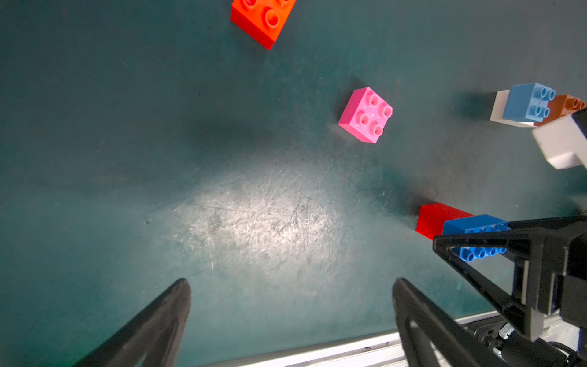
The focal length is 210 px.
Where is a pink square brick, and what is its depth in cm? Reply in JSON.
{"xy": [367, 112], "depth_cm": 16.6}
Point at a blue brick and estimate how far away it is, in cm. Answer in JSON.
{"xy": [529, 98], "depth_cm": 20.5}
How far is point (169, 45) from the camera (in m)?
0.13
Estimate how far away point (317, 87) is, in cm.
16.6
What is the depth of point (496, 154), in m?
0.26
